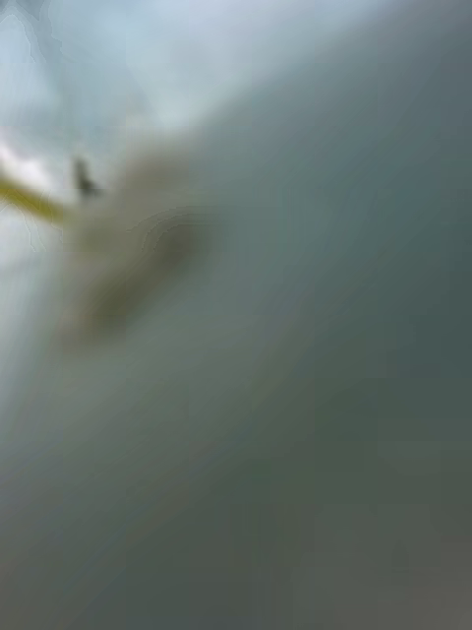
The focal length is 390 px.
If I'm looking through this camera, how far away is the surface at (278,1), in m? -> 0.097 metres
